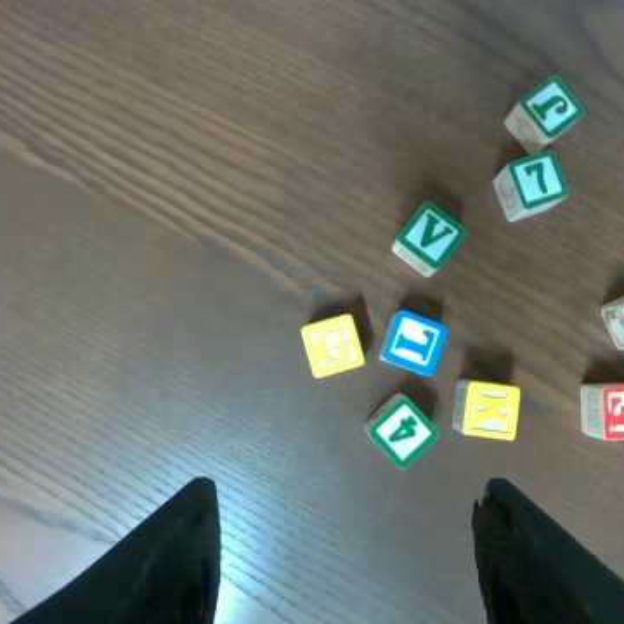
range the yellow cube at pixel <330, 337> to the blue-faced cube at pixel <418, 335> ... 5.0cm.
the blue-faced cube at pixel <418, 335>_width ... 3.2cm.
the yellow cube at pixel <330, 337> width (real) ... 3.0cm.
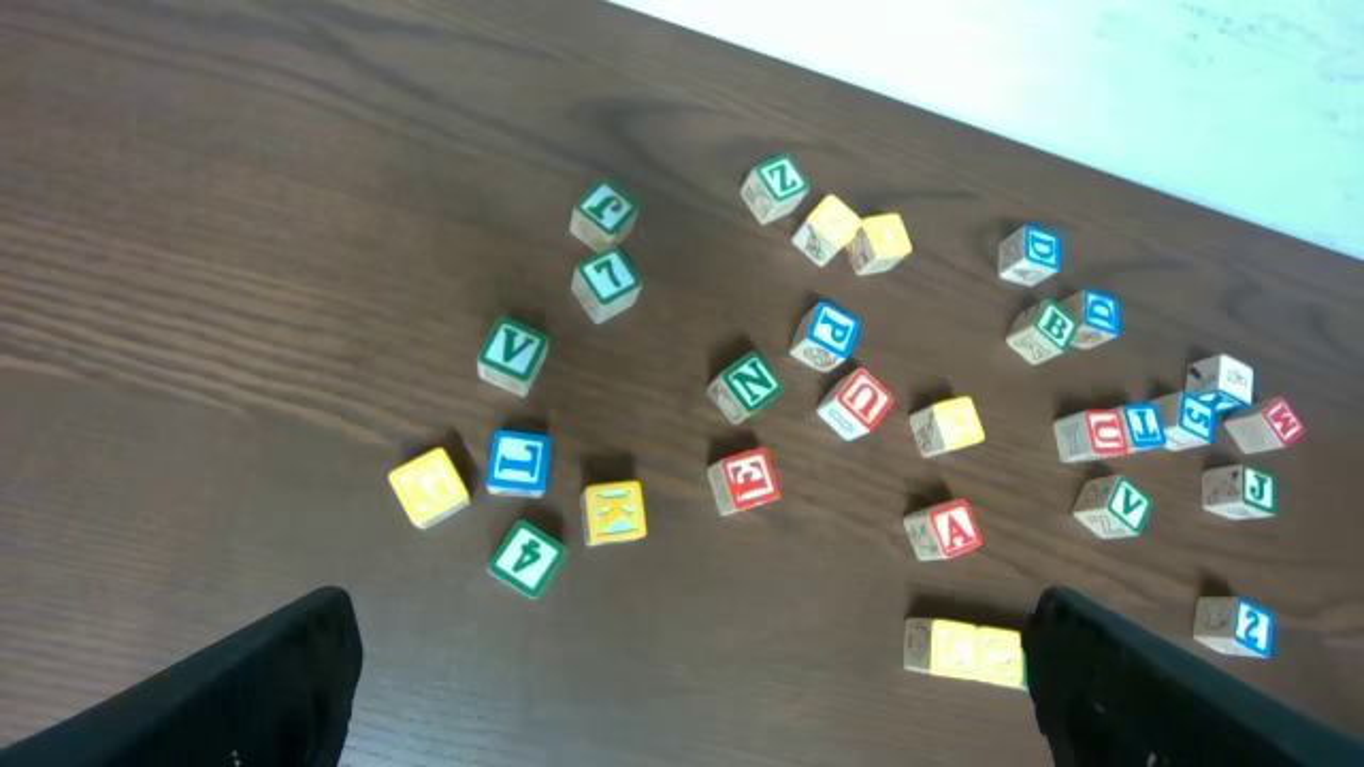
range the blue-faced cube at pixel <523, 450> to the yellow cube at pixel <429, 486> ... 5.0cm.
